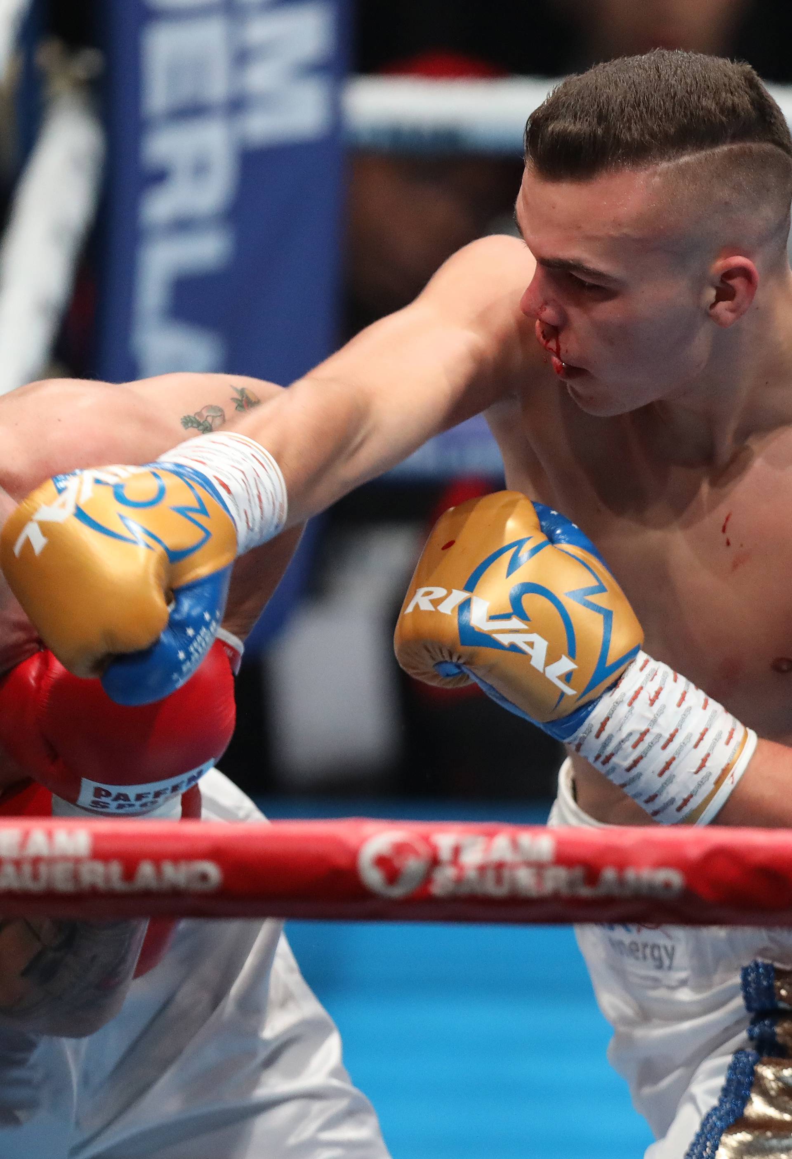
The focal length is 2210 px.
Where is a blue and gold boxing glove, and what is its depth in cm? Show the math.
Pixel: (518, 612)
Edge pixels: (427, 545), (613, 682)
Apparent size = √((613 − 427)² + (682 − 545)²) = 231 px
Physical size ≈ 14.5 cm
Distance from the camera = focal length × physical size ÷ apparent size = 2210 × 14.5 ÷ 231 = 138.7 cm
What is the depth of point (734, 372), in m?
1.449
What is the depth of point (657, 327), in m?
1.372
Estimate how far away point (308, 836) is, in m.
1.091
